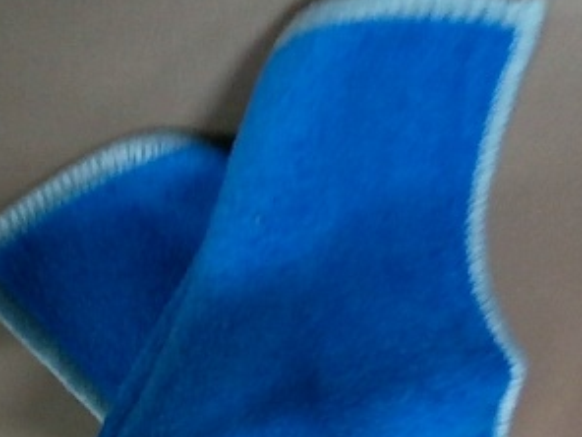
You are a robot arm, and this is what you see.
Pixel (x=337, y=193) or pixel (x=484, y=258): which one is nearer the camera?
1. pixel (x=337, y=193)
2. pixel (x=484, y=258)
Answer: 1.
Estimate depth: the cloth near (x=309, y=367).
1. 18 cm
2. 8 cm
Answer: 1.
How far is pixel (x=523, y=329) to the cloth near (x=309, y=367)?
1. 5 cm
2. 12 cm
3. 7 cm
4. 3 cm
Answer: 3.
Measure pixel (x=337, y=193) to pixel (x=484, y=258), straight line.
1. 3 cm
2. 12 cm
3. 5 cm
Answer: 3.
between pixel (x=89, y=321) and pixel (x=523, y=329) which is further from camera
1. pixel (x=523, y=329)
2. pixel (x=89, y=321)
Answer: 1.
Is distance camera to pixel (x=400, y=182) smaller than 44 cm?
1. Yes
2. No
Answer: 1.
